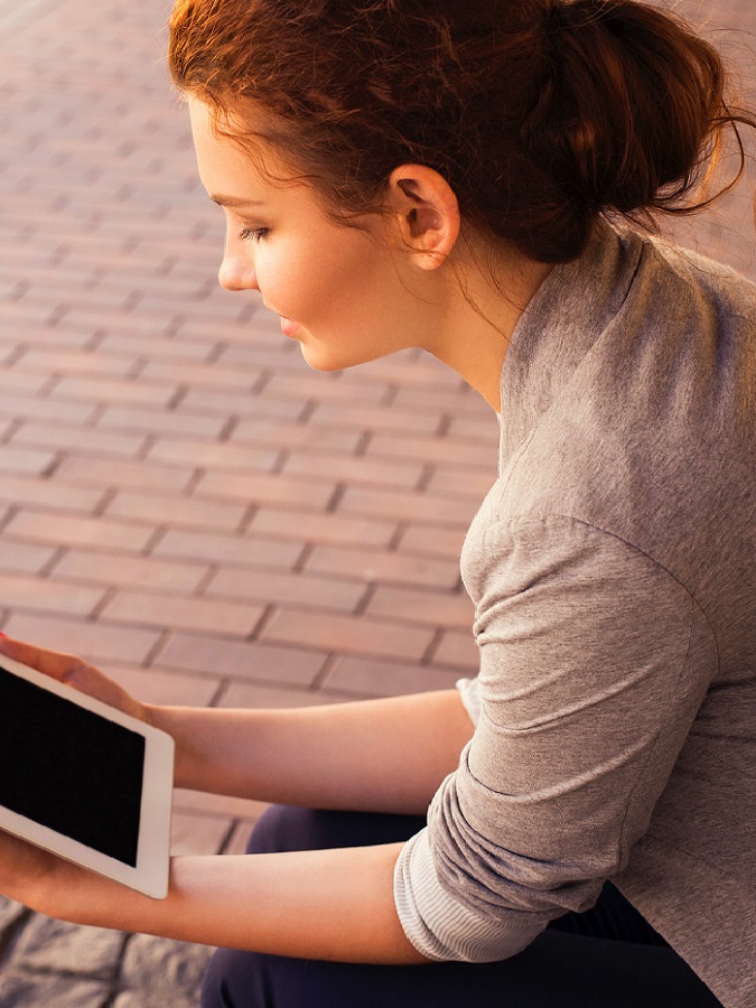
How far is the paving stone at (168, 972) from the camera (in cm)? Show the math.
Edge pixels: (114, 1007), (211, 951)
True span ≈ 16.7 cm
Apparent span = √((211 - 114)² + (1007 - 951)²) = 112 px
Focal length ≈ 1600 px
Depth = focal length · true span / apparent span = 1600 · 16.7 / 112 = 238.6 cm
